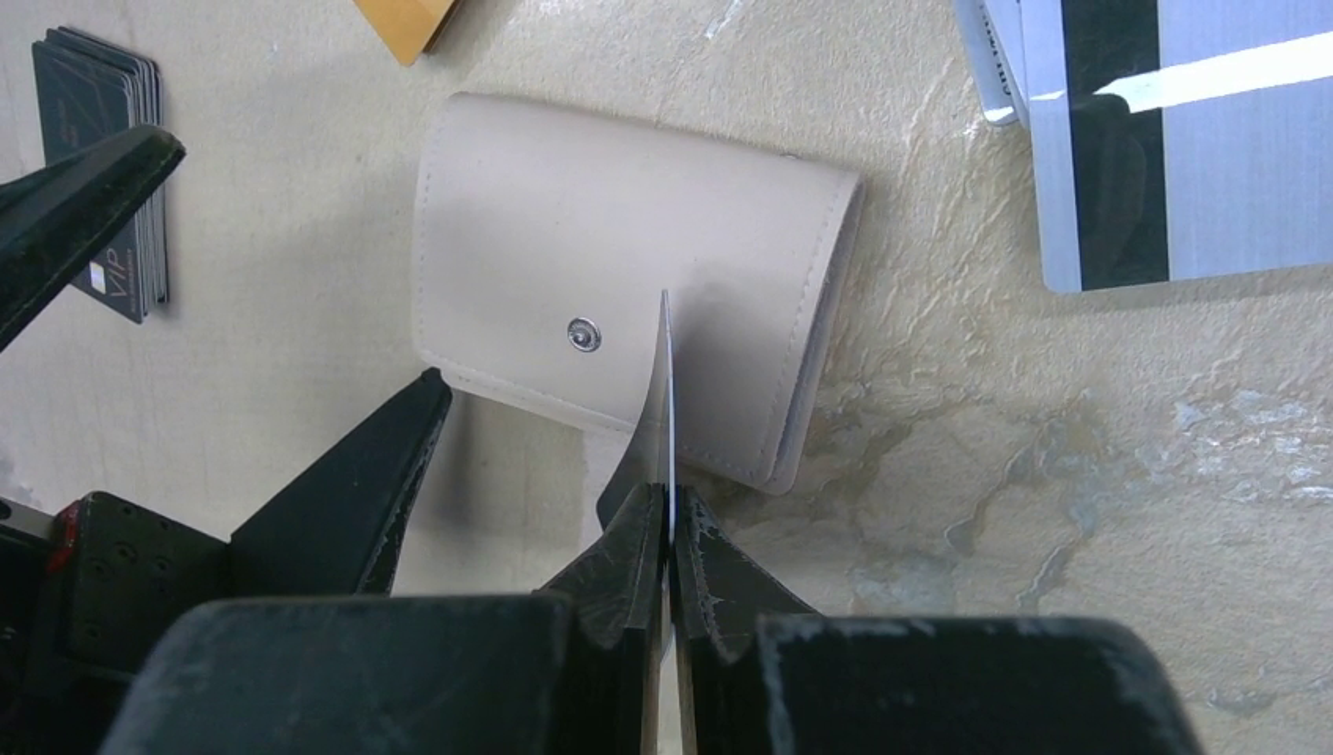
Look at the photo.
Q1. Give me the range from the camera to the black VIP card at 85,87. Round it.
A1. Around 23 centimetres.

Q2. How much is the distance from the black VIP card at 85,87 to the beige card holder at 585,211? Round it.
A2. Around 21 centimetres.

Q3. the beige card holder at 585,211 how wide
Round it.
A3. Around 8 centimetres.

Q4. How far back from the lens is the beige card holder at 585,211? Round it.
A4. Around 16 centimetres.

